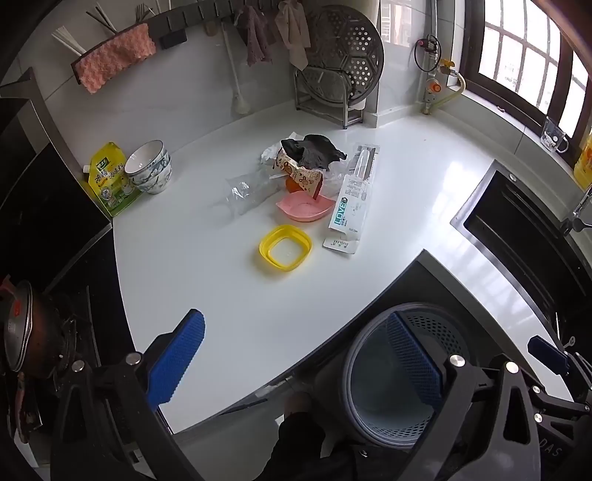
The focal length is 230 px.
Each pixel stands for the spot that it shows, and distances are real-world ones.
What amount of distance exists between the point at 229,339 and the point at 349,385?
0.193m

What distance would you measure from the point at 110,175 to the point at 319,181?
0.524m

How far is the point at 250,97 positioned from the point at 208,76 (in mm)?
150

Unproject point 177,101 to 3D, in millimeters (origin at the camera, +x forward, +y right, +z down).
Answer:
(434, -305, -375)

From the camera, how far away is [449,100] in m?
0.507

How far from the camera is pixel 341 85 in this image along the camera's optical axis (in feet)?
1.539

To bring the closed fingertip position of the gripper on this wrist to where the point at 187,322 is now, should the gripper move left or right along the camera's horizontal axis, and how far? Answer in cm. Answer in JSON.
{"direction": "left", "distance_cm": 4.8}

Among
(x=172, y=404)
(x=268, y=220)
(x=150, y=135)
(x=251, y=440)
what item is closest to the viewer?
(x=172, y=404)

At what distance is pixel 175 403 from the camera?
0.232m

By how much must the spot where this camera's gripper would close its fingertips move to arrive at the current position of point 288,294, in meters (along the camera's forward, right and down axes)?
(0.185, -0.010, 0.031)

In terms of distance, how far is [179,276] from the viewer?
0.347m

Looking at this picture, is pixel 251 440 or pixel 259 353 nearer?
pixel 259 353

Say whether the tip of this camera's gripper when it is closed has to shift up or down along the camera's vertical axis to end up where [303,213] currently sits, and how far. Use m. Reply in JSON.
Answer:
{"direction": "up", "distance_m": 0.093}

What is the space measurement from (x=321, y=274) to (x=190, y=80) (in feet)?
1.847

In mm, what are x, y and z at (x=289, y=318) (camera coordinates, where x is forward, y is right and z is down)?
(297, -8, 95)

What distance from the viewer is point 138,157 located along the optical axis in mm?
441

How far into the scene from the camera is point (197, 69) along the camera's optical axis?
1.315ft

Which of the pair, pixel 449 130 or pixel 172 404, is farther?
pixel 449 130

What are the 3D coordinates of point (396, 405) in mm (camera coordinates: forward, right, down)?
(428, 255, 398)

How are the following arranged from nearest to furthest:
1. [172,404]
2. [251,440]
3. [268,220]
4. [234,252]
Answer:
[172,404]
[234,252]
[268,220]
[251,440]

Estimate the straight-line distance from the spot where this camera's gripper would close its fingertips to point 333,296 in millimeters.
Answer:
188

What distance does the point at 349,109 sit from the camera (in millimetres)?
512

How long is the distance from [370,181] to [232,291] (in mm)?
293

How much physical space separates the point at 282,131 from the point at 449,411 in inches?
25.94

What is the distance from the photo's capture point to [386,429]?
0.298 m

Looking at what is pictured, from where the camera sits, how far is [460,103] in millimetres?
500

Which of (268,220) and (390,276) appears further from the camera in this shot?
(268,220)
